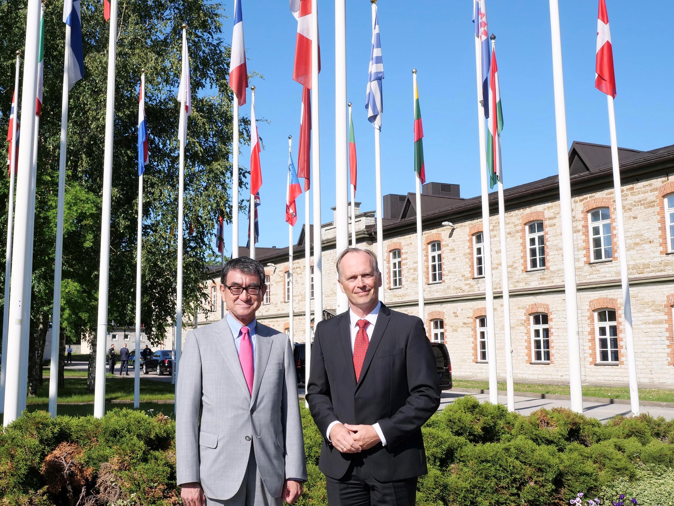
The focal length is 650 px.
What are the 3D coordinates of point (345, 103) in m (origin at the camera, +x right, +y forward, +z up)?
(0.10, 7.84, 1.80)

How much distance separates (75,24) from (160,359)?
31.1m

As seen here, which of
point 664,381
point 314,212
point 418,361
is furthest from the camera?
point 664,381

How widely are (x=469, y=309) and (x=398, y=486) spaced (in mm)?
29045

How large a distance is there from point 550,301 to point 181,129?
19.2 m

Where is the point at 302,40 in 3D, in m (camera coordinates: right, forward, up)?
(-0.48, 8.89, 2.93)

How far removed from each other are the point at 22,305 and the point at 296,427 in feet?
16.6

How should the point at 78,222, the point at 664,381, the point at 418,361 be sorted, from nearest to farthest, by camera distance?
the point at 418,361 < the point at 78,222 < the point at 664,381

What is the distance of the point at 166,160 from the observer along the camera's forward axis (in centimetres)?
2397

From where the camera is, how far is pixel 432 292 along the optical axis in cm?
3386

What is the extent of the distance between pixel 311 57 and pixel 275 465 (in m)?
6.69

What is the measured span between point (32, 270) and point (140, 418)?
1455 centimetres

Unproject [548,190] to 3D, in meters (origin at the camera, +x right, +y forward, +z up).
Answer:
(8.99, 28.16, 2.64)

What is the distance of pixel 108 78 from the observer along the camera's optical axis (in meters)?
12.2

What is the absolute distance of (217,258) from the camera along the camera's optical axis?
22.9 meters

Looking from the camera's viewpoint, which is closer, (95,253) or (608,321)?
(95,253)

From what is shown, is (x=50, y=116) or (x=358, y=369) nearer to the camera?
(x=358, y=369)

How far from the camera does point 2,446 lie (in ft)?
18.6

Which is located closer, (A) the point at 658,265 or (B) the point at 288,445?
(B) the point at 288,445

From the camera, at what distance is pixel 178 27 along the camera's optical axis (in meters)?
24.1

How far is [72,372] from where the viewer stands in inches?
1658

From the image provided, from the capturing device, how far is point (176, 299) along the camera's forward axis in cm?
2071

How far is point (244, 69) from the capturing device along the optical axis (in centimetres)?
1127
